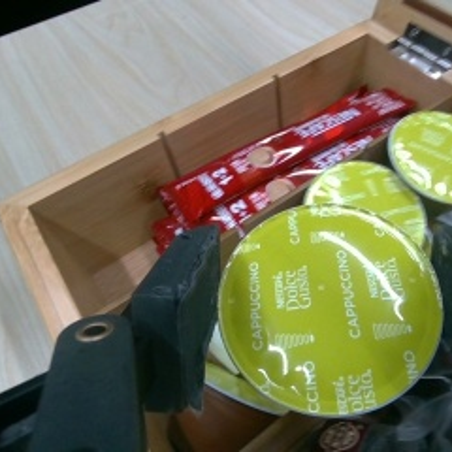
How wide do my fingers need to spread to hold the green-lidded cappuccino capsule near (x=328, y=307) in cm? Answer in JSON.
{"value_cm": 4.4}
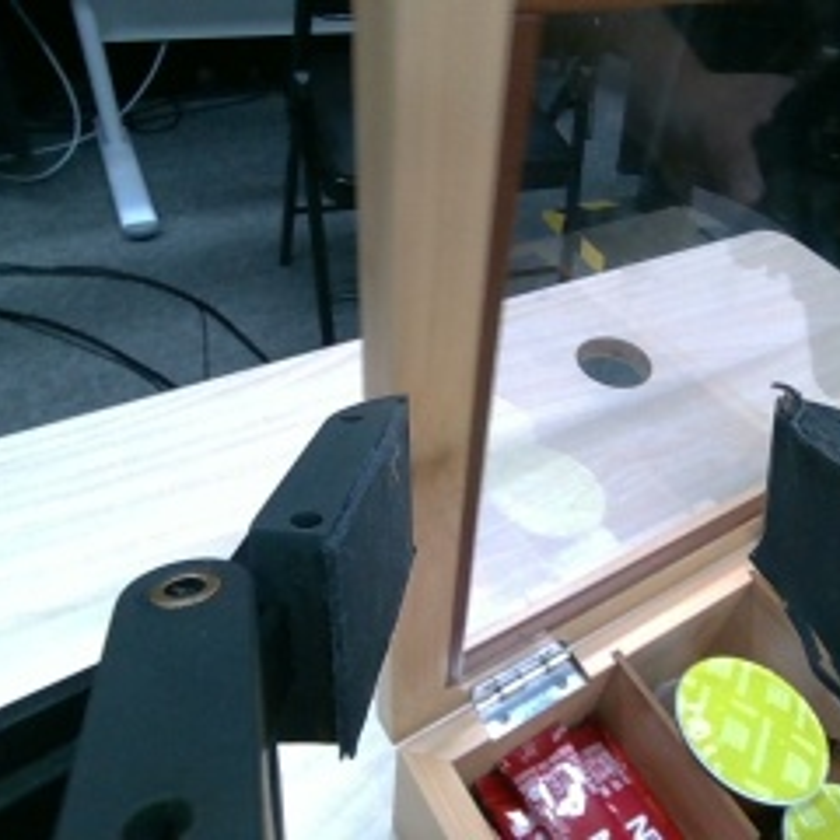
How wide do my fingers need to spread to hold the hinge near (x=519, y=684) in cm? Answer in JSON.
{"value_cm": 1.8}
